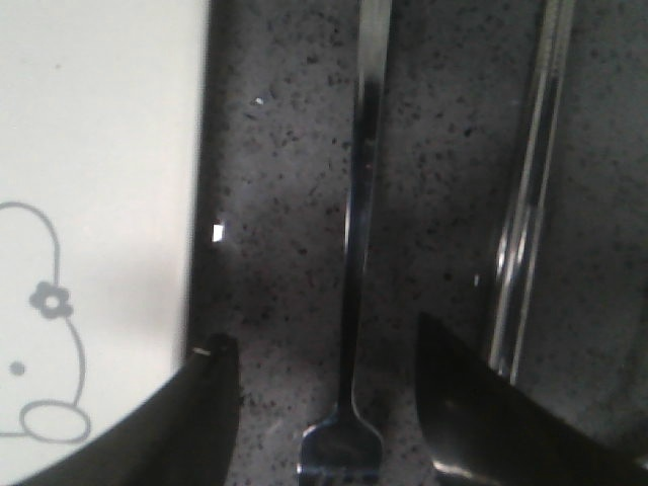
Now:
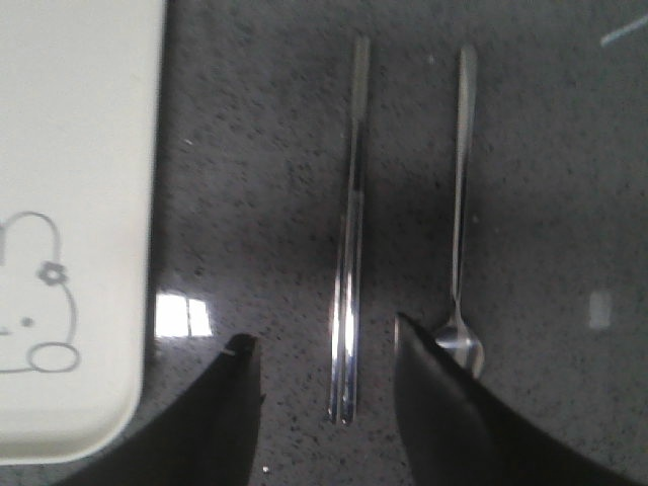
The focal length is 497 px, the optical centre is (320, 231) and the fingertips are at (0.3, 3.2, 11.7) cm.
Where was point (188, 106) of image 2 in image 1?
[263, 39]
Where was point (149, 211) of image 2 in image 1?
[190, 218]
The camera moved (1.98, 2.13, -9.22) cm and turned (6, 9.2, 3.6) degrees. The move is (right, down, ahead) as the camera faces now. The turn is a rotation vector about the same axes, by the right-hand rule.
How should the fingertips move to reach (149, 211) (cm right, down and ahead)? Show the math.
Match in image 1: (190, 218)
Lens distortion: small
Corrected for the turn = (190, 218) rotated by (-6, -9.2, -3.6) degrees = (101, 282)
Parallax in y = 282 - 211 = 71 px
Pixels from centre = 282 - 231 = 51 px
Depth = (focal length × move down - pixels from centre × move ahead) / parallax = (497 × 2.13 - 51 × (-9.22)) / 71 = (1058.61 - (-470.22)) / 71 = 1528.83 / 71 = 21.5 cm
Right of the camera = (x - centre x) × depth / focal length = (149 - 320) × 21.5 / 497 = -7.4 cm
Down from the camera = (y - centre y) × depth / focal length = (211 - 231) × 21.5 / 497 = -0.9 cm
Offset = (right, down, depth) - fingertips = (-7.4, -0.9, 21.5) - (0.3, 3.2, 11.7) = (-7.7, -4.1, 9.8) cm
Between the fingers? no
